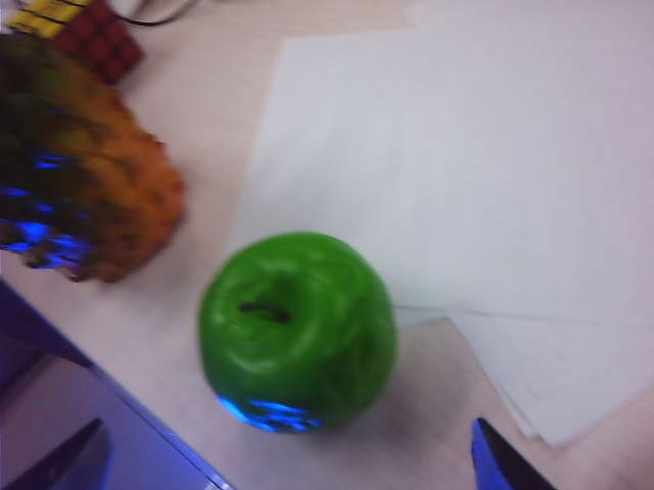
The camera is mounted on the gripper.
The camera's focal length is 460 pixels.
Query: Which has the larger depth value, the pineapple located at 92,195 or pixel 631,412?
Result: the pineapple located at 92,195
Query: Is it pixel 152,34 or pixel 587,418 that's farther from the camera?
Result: pixel 152,34
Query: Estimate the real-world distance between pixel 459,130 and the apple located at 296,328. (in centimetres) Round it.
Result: 17 cm
